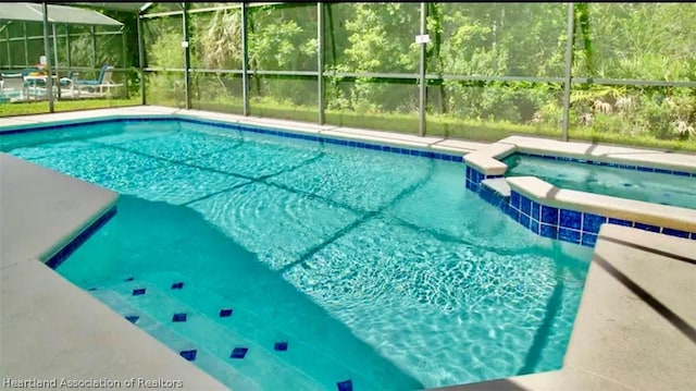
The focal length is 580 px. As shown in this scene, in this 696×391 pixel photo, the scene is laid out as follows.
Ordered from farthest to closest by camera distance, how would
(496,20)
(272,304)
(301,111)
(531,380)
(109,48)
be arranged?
1. (109,48)
2. (301,111)
3. (496,20)
4. (272,304)
5. (531,380)

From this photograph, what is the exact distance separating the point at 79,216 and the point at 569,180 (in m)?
4.88

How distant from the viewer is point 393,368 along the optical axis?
2838 mm

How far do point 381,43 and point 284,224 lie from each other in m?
5.16

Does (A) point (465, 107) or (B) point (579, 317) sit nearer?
(B) point (579, 317)

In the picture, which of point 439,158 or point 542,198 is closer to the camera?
point 542,198

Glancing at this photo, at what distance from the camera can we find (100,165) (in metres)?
7.85

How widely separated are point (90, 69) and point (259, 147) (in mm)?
6614

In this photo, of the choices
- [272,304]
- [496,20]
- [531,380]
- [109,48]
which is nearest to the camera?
[531,380]

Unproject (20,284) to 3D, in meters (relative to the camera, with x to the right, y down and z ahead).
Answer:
(-1.71, 0.46, 3.01)

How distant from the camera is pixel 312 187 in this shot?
653cm

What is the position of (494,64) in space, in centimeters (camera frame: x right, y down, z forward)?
(209, -187, 826)

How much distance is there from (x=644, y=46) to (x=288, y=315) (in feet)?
19.8

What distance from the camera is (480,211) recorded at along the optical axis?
18.3 ft

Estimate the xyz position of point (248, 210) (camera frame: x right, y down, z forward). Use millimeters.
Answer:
(-964, 147, 5594)

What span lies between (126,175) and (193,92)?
5876 mm

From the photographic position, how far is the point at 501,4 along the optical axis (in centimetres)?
816

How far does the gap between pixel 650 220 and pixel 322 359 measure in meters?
2.65

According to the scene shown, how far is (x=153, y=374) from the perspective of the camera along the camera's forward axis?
7.33 feet

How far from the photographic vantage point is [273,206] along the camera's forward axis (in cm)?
575

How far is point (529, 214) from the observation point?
5027 mm

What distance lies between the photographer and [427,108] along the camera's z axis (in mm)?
8969

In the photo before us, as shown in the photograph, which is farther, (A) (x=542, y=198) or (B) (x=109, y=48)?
(B) (x=109, y=48)
